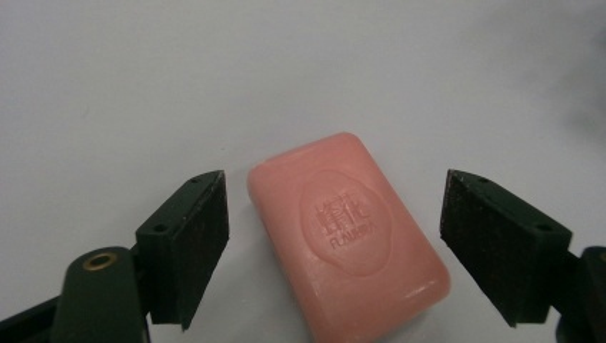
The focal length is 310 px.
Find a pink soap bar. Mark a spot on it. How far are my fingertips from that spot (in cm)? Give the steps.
Where the fingertips would meet: at (329, 192), depth: about 11.4 cm
Pink soap bar: at (366, 275), depth: about 10.5 cm
Ahead = object depth - fingertip depth = 10.5 - 11.4 = -0.9 cm
Right of the fingertips: about 1.2 cm
Down from the fingertips: about 2.8 cm
Total distance = sqrt(ahead^2 + right^2 + down^2) = sqrt((-0.9)^2 + 1.2^2 + 2.8^2) = 3.2 cm
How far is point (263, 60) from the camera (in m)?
0.195
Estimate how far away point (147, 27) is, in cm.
20.6
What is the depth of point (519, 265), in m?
0.069
